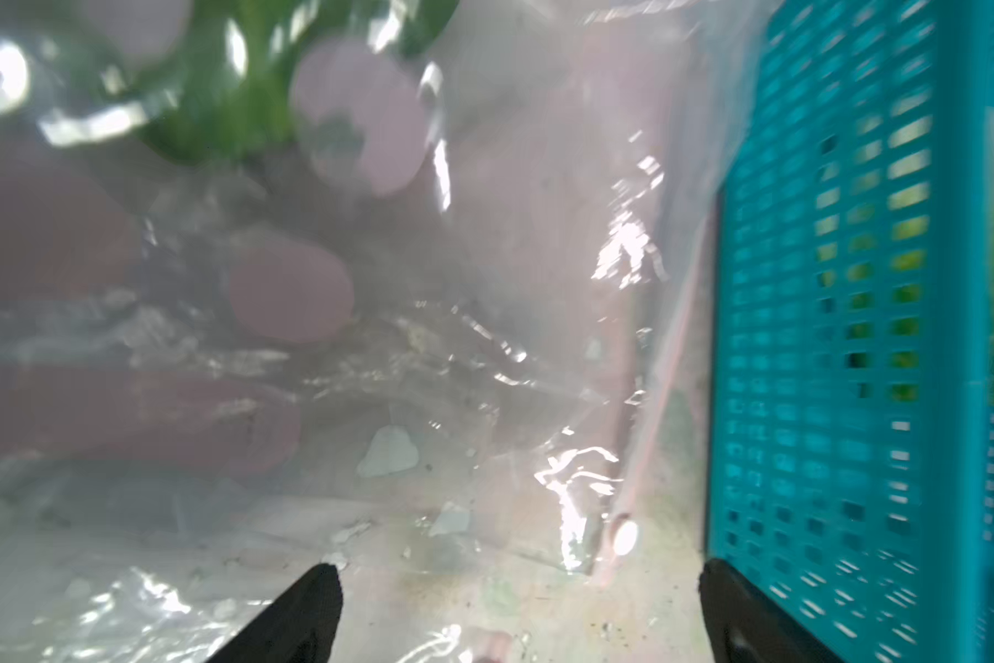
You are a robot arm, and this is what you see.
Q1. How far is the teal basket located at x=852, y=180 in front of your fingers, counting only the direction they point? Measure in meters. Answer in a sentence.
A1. The axial distance from the jaws to the teal basket located at x=852, y=180 is 0.085 m.

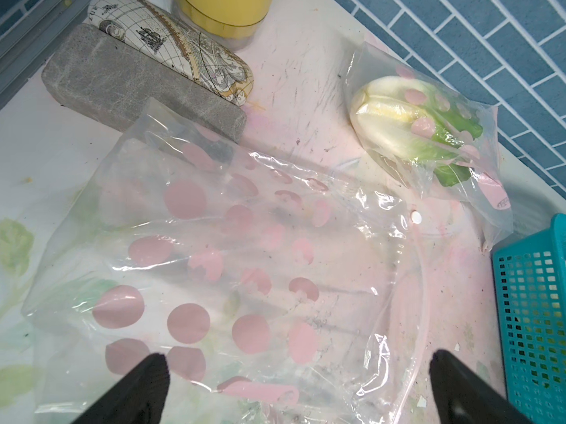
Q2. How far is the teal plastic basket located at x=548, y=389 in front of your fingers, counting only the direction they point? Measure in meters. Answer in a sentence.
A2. The axial distance from the jaws to the teal plastic basket located at x=548, y=389 is 0.142 m.

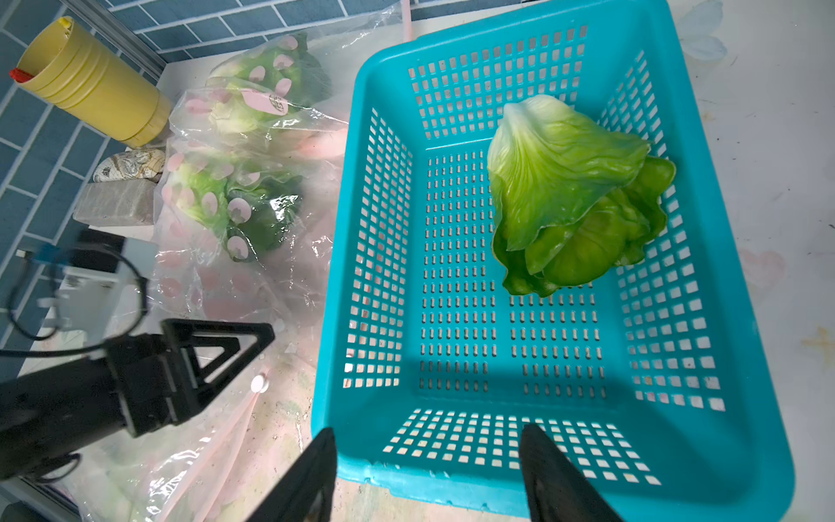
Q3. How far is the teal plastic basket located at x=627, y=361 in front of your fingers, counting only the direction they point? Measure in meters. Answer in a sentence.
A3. The axial distance from the jaws to the teal plastic basket located at x=627, y=361 is 0.124 m.

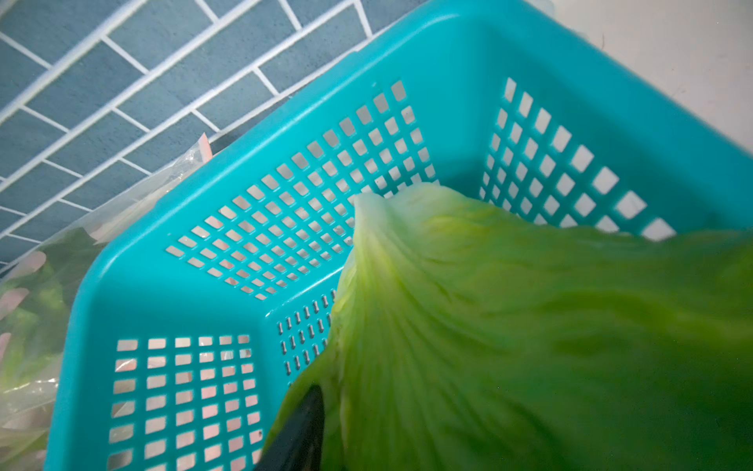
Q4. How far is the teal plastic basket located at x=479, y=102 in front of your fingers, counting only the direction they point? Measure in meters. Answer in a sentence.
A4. The axial distance from the jaws to the teal plastic basket located at x=479, y=102 is 0.088 m.

